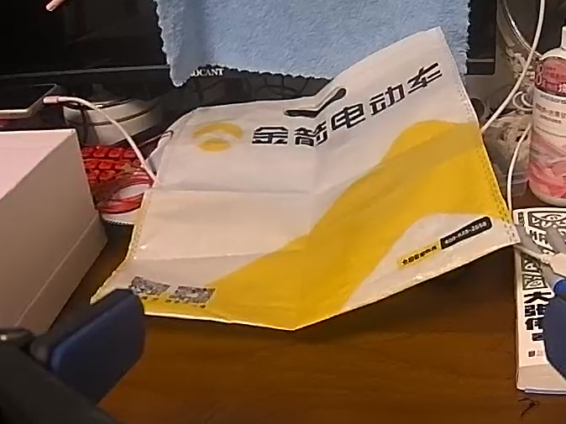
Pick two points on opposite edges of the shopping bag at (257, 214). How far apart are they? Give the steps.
Real span ≈ 28.2 cm
Edge pixels: (124, 261), (481, 138)
Apparent span = √((481 - 124)² + (261 - 138)²) = 378 px
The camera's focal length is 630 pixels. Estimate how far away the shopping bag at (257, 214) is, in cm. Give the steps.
Depth = focal length · real span / apparent span = 630 · 28.2 / 378 = 47.0 cm
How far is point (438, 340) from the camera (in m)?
0.408
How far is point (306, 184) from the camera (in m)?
0.542
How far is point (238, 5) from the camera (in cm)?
61.4
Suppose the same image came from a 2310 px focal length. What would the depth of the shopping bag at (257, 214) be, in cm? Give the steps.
Depth = focal length · real span / apparent span = 2310 · 28.2 / 378 = 172.3 cm
